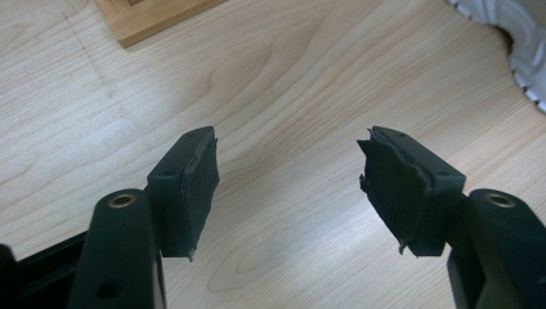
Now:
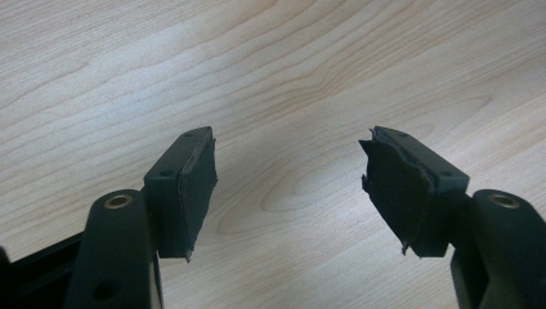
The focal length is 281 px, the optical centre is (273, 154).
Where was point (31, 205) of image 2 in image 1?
out of view
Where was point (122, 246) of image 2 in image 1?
on the gripper
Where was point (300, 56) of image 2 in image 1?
[236, 138]
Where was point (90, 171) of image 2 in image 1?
hidden
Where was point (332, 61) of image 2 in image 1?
[266, 139]
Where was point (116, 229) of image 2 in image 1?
on the gripper
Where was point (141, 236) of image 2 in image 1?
on the gripper
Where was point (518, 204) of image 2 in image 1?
on the gripper
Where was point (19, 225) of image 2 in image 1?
out of view
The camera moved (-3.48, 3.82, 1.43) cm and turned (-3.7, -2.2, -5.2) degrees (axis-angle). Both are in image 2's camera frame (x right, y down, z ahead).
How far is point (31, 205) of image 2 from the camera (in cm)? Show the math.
Same point in image 1: out of view, so can't triangulate
Depth by eye ≈ 16.1 cm
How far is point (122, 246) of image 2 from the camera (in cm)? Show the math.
Same point in image 1: it moves with the camera, so can't triangulate
Depth by eye ≈ 5.9 cm
